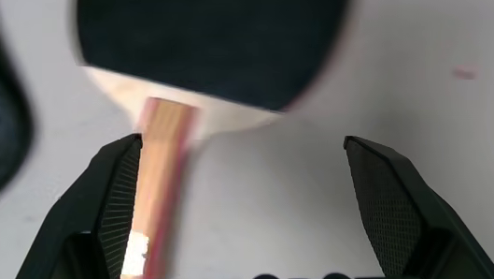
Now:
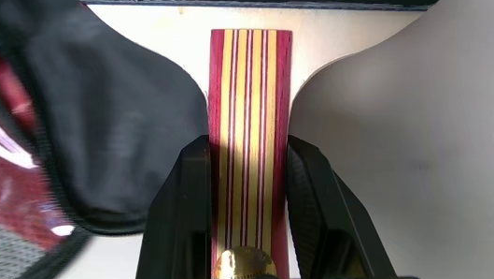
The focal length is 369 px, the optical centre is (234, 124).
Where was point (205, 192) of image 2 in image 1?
on the gripper
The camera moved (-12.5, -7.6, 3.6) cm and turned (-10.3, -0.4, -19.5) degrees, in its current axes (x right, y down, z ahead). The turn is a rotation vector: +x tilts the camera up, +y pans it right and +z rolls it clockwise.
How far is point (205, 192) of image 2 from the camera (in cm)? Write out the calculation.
In image 1: it moves with the camera, so can't triangulate
Depth by eye ≈ 9.8 cm
